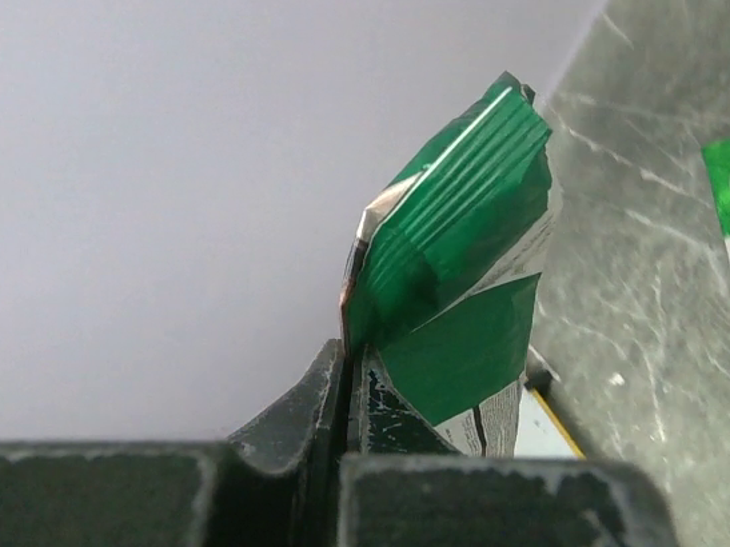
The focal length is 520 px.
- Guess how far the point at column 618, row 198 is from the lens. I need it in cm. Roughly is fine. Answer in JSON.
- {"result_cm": 54}
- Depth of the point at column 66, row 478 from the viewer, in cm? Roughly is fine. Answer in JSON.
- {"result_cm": 3}
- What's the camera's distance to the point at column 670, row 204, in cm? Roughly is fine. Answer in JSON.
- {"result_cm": 50}
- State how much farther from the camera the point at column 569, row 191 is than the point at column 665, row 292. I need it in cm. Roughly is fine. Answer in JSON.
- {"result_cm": 10}
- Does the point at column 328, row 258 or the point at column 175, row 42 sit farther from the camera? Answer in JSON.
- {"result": "point at column 328, row 258"}
